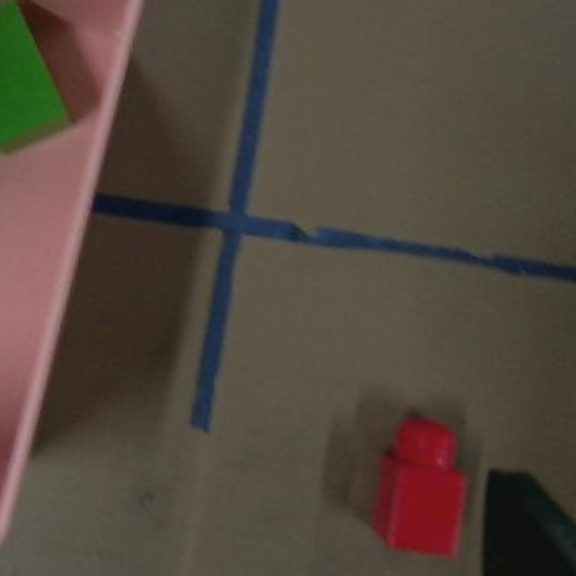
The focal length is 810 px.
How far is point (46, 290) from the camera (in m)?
0.40
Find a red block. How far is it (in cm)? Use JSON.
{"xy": [419, 486], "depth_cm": 37.6}
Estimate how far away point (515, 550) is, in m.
0.13
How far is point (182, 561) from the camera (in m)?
0.39
